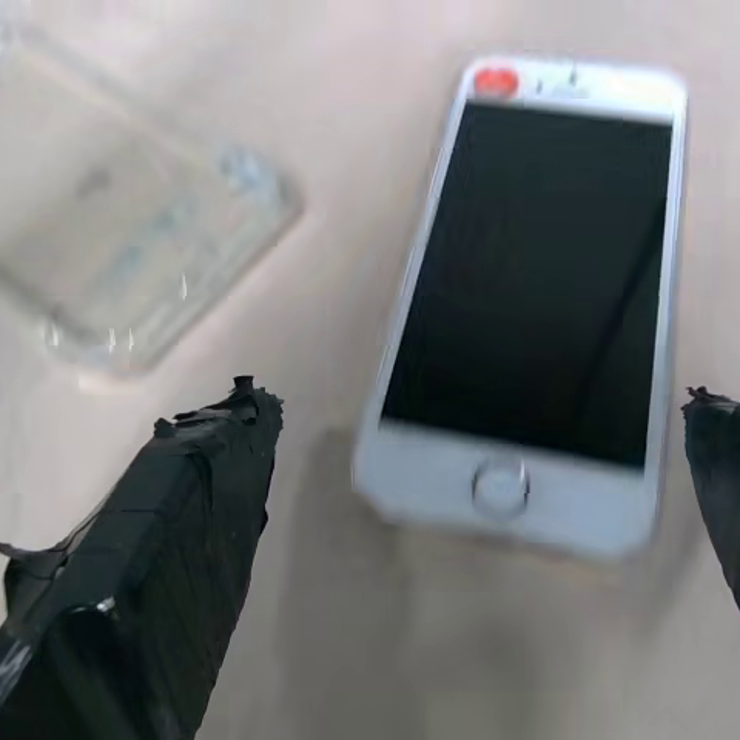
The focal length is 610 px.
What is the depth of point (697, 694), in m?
0.09
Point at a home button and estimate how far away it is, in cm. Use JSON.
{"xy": [498, 481], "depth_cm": 10.9}
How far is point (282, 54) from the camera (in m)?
0.17
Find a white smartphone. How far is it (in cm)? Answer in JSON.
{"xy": [515, 417], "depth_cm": 11.3}
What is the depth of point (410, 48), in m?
0.16
